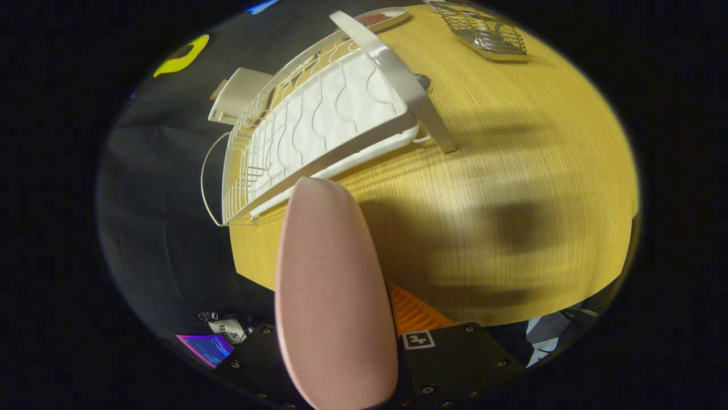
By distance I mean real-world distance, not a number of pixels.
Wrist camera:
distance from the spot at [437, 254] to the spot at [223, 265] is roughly 856 mm
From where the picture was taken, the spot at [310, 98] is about 254 mm away.
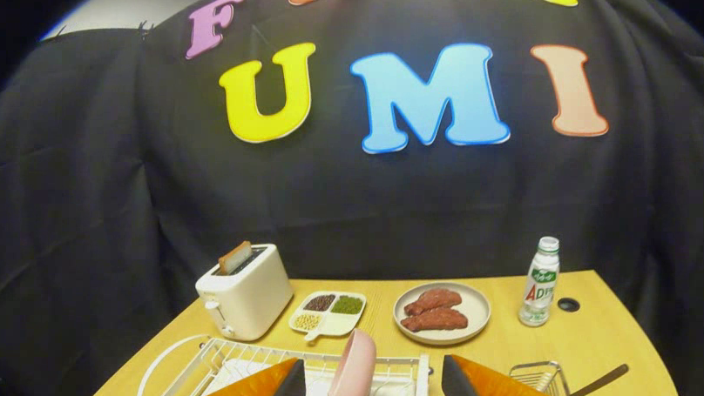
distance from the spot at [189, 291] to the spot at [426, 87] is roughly 1144 mm
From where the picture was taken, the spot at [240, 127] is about 776 mm away.
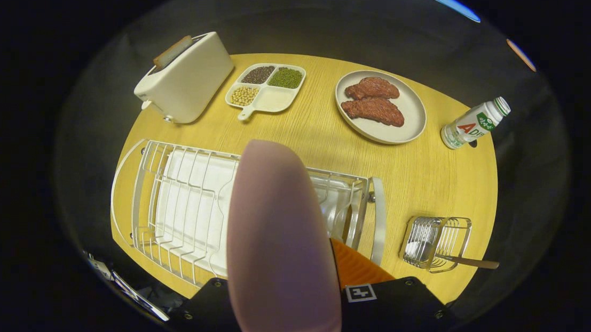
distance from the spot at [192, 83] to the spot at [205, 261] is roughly 402 mm
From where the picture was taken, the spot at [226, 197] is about 286 mm away.
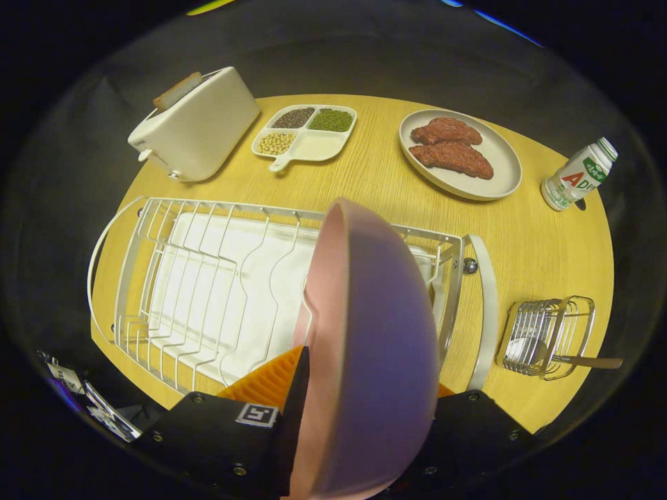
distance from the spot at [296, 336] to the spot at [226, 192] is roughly 268 mm
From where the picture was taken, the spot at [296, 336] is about 225 mm away.
